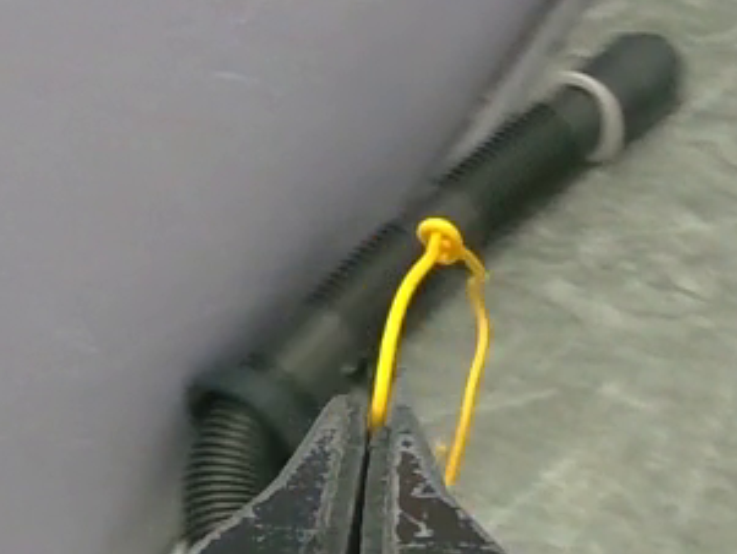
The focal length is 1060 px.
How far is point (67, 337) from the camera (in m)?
0.45
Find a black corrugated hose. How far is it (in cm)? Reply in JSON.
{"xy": [255, 400], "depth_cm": 51.5}
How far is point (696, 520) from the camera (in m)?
0.51
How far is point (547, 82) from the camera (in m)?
0.69
